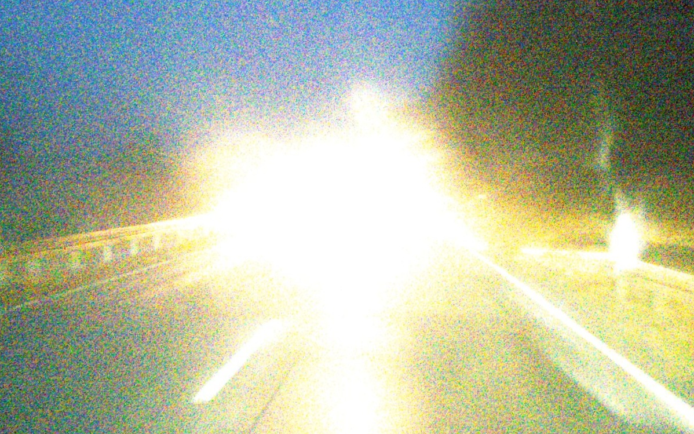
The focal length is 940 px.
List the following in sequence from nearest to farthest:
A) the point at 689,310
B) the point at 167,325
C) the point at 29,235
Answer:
the point at 167,325, the point at 689,310, the point at 29,235

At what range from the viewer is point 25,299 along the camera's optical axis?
43.8 feet

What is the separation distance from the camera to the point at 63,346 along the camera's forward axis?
9281 mm

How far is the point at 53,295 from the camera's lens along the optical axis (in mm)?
13604

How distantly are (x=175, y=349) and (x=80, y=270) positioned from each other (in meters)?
9.46

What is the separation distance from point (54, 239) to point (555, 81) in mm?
26536

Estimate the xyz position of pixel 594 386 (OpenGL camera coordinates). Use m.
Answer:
(2.00, -1.30, -7.45)

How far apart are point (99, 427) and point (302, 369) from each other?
2.09 m

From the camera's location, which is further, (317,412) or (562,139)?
(562,139)

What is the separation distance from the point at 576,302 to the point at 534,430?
697cm

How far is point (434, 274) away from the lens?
16.9 metres

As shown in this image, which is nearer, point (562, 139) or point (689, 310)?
point (689, 310)

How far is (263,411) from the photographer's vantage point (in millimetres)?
6653

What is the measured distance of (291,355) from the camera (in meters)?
8.61

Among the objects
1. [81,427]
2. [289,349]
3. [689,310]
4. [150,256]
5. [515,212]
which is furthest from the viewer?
[515,212]

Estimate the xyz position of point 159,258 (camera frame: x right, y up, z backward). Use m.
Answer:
(-4.15, -0.87, -21.33)

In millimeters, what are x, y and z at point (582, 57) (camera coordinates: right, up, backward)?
(7812, 5065, -30451)

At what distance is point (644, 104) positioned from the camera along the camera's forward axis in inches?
1148

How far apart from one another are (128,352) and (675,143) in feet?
53.2

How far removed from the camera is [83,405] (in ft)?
22.3

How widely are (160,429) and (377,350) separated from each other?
3.26 metres

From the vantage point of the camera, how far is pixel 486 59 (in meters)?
43.6

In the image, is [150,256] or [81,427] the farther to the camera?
[150,256]
